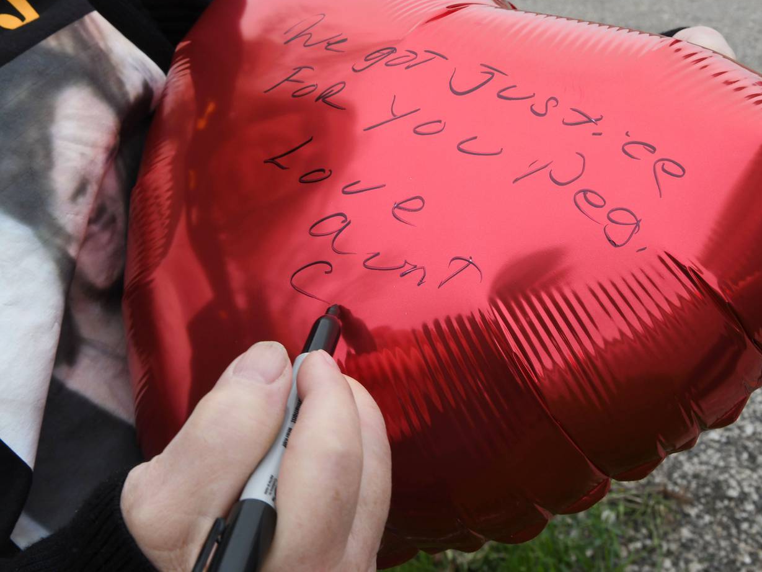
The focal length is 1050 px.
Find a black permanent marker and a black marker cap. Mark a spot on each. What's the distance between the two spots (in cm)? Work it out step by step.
Black permanent marker: pixel (263, 482), depth ≈ 39.0 cm
Black marker cap: pixel (245, 537), depth ≈ 37.4 cm
Gap across the image ≈ 1.7 cm
Depth gap = 39.0 - 37.4 = 1.6 cm
Total distance = √(gap across the image² + depth gap²) = √(1.7² + 1.6²) = 2.3 cm
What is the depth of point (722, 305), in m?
0.45
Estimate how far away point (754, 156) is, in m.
0.46
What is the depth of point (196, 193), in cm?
52.2
